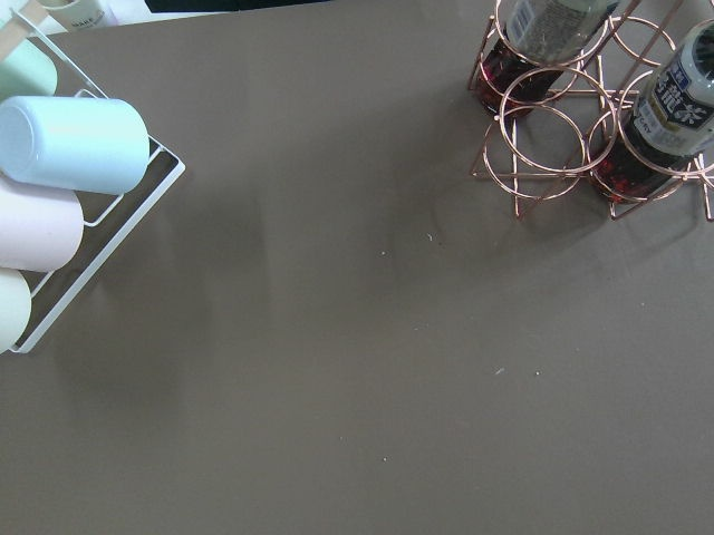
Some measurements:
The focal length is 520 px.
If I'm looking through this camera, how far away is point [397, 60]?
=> In this image, the depth of point [397, 60] is roughly 51.7 cm.
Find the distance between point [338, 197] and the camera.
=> Point [338, 197] appears at a camera distance of 49.1 cm.
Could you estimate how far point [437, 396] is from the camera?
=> In camera coordinates, point [437, 396] has a depth of 45.5 cm.
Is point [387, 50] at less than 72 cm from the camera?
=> Yes.
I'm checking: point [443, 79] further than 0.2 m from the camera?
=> Yes.
